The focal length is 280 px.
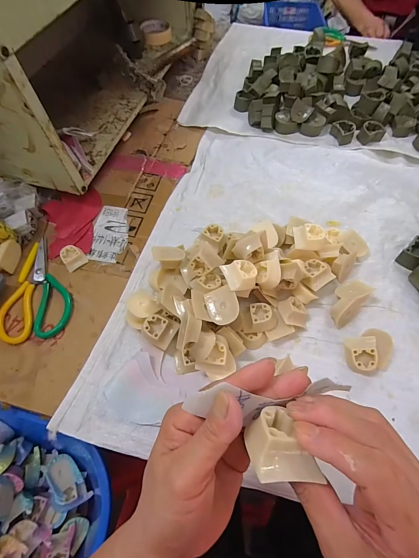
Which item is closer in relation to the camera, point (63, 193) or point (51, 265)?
point (51, 265)

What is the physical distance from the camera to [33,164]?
1.588ft

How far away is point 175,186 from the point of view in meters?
0.563

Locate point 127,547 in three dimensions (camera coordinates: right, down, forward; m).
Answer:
(-0.051, 0.167, 0.170)

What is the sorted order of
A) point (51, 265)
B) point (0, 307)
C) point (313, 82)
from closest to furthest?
point (0, 307) < point (51, 265) < point (313, 82)

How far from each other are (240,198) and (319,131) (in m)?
0.267

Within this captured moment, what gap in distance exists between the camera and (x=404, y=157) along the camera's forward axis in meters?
0.578

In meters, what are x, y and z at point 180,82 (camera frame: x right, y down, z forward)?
(-0.078, -0.524, 0.761)

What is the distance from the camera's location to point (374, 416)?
16.9 cm

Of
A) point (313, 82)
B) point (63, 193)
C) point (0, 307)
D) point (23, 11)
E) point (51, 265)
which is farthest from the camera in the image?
point (313, 82)

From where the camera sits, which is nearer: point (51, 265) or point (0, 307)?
point (0, 307)

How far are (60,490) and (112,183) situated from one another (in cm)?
53.9

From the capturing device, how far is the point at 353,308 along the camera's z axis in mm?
406

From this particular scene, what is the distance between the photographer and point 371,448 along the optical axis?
0.145 m

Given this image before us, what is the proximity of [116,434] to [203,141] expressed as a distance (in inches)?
23.19

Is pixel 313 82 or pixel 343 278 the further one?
pixel 313 82

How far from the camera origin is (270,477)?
0.154m

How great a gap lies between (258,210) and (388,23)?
0.911 metres

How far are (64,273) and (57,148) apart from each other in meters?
0.196

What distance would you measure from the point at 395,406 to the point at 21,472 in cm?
55.0

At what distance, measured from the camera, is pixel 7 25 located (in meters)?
0.328

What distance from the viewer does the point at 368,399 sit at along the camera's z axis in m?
0.361

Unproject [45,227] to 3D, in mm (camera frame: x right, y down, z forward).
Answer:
(-308, -96, 531)
